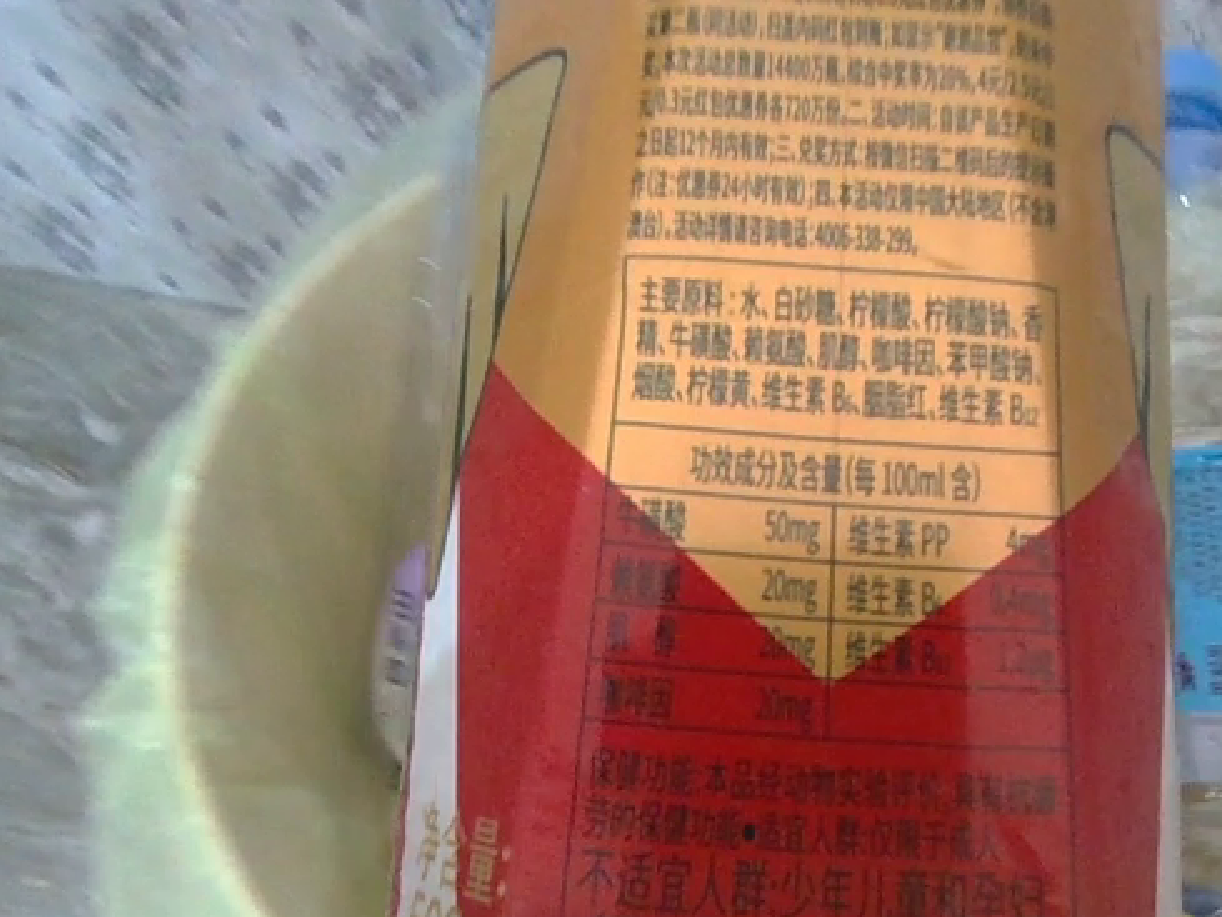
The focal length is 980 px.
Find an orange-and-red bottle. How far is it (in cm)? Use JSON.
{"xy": [805, 625], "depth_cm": 6.2}
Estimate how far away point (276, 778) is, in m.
0.170
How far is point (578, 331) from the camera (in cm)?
6.7
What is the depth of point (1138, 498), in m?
0.067
